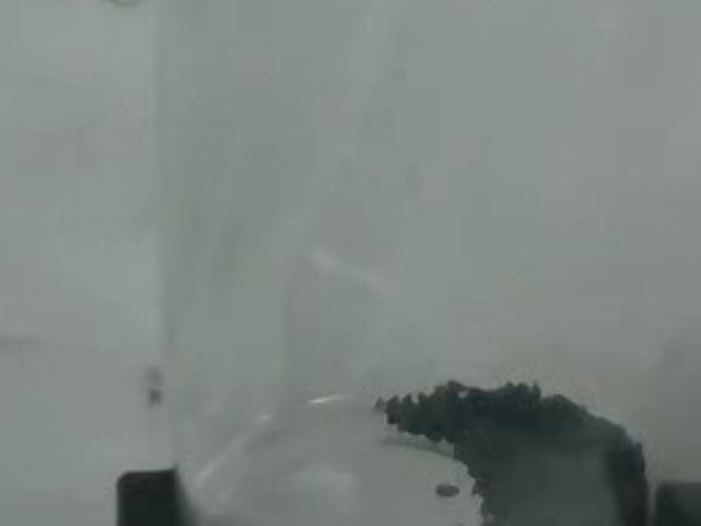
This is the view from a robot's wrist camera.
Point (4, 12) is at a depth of 311 millimetres.
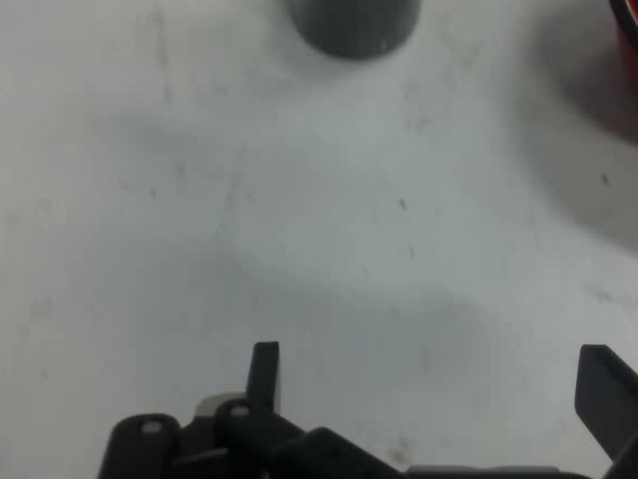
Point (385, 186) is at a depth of 302 millimetres.
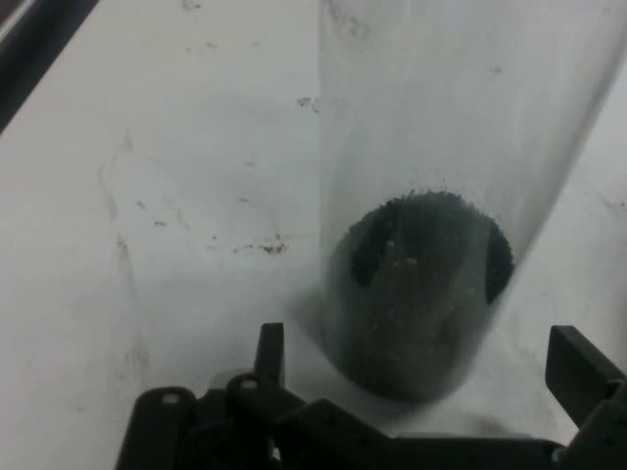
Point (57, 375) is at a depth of 224 millimetres.
